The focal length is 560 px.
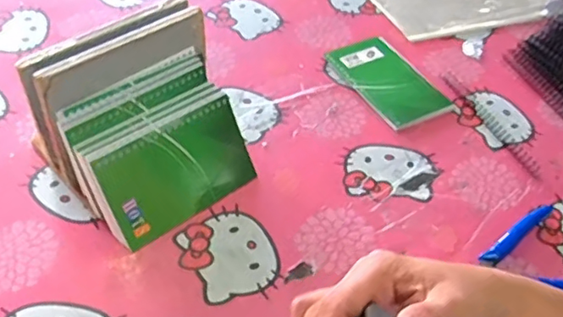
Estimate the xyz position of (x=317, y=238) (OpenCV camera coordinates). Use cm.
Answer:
(3.0, 6.7, 46.7)

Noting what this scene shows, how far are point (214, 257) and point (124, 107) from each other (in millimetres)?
138

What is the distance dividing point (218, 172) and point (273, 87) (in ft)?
0.49

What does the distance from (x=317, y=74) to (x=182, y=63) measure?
0.19 metres

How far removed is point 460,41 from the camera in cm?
67.8

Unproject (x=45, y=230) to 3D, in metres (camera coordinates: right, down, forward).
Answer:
(-0.190, 0.058, 0.446)

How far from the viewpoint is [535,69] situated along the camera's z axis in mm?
640

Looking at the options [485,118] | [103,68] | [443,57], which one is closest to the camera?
[103,68]

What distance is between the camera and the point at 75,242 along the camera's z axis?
0.44 metres

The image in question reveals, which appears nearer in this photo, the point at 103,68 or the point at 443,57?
the point at 103,68

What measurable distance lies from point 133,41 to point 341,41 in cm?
28.6

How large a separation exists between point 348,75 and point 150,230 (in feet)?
0.93

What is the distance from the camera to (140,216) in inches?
17.34

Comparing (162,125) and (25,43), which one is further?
(25,43)

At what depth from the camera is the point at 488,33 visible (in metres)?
0.69

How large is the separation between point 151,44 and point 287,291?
224mm

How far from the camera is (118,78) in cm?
44.4

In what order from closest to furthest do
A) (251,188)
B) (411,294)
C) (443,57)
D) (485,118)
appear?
(411,294) → (251,188) → (485,118) → (443,57)

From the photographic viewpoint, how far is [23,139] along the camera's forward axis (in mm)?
508

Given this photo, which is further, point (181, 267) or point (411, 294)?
point (181, 267)

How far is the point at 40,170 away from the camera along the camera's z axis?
0.49 m

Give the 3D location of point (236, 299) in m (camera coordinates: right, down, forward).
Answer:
(-0.034, 0.107, 0.421)

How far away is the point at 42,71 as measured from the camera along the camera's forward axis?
1.311 feet
